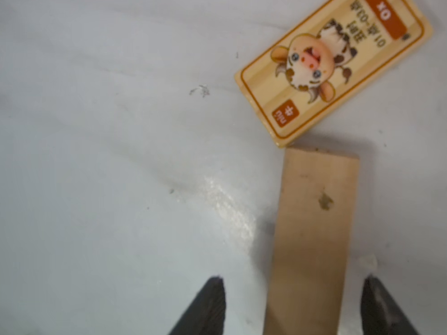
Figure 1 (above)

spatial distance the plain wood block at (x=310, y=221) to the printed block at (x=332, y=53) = 2 inches
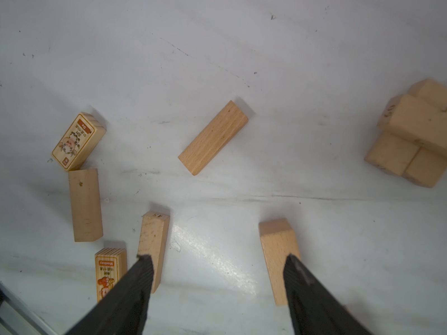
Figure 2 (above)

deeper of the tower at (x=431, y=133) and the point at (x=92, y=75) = the point at (x=92, y=75)
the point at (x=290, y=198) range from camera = 7 inches
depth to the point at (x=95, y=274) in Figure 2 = 9 inches
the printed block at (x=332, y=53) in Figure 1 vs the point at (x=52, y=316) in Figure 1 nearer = the printed block at (x=332, y=53) in Figure 1
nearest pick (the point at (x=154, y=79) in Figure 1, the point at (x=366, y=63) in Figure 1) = the point at (x=366, y=63) in Figure 1
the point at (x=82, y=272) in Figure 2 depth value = 9 inches
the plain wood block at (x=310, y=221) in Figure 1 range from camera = 4 inches
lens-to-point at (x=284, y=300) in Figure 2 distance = 7 inches
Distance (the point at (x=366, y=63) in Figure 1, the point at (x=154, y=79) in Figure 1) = 3 inches
